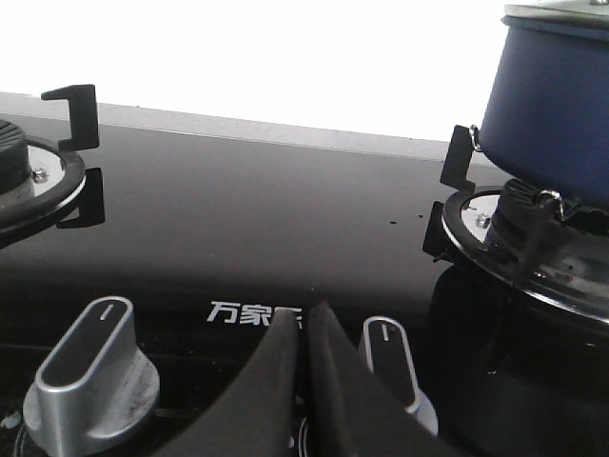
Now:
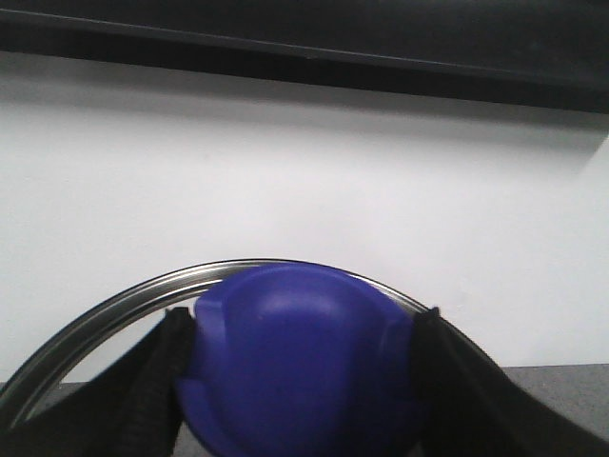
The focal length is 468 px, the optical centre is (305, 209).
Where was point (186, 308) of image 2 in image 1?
on the gripper
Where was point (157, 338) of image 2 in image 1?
on the gripper
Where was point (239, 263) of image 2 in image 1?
out of view
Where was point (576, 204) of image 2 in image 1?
out of view
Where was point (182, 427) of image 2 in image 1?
on the gripper
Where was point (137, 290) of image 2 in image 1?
out of view
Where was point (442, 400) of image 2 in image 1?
on the gripper
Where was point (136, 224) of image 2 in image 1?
out of view
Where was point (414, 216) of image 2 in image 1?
out of view
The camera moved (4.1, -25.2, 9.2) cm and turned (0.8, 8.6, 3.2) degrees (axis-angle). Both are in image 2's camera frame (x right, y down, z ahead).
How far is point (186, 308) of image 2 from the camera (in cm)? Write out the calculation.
Match in image 1: it moves with the camera, so can't triangulate
Depth ≈ 10.9 cm
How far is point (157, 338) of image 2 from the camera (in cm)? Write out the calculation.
Match in image 1: it moves with the camera, so can't triangulate
Depth ≈ 9.3 cm
